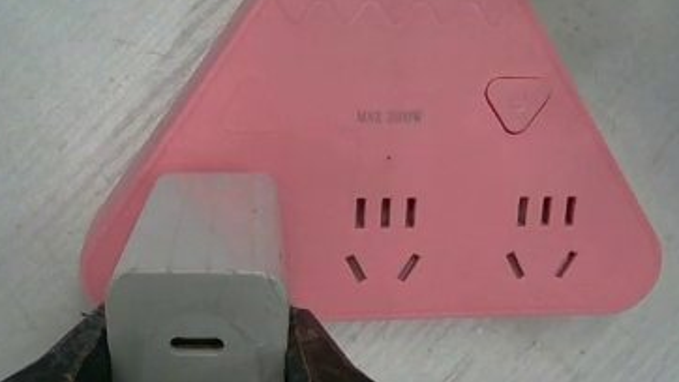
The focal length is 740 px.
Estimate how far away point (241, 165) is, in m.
0.17
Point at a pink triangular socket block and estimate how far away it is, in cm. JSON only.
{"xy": [387, 75], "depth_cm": 17.3}
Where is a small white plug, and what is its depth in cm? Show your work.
Position in the image: (196, 298)
Opposite edges: (113, 362), (284, 362)
Size in the image = 284 - 113 = 171 px
Physical size ≈ 2.7 cm
Distance = focal length × physical size / size in the image = 740 × 2.7 / 171 = 11.7 cm
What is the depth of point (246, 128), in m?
0.17
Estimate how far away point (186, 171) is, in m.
0.17
